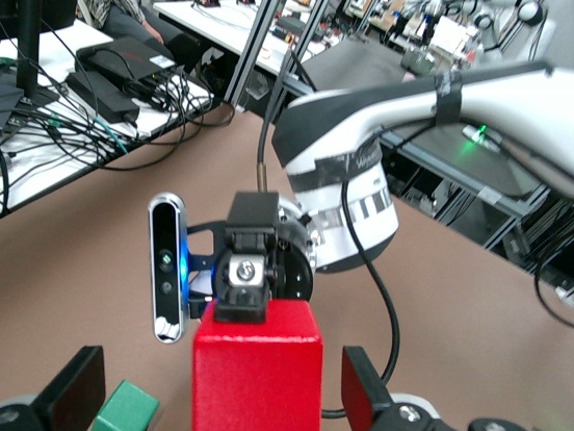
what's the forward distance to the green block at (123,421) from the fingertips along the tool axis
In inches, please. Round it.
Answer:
10
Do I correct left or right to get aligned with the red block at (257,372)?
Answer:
right
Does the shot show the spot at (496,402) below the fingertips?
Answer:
yes
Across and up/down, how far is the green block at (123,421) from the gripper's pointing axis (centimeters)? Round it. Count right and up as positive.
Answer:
-12, -19
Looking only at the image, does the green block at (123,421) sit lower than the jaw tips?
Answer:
yes
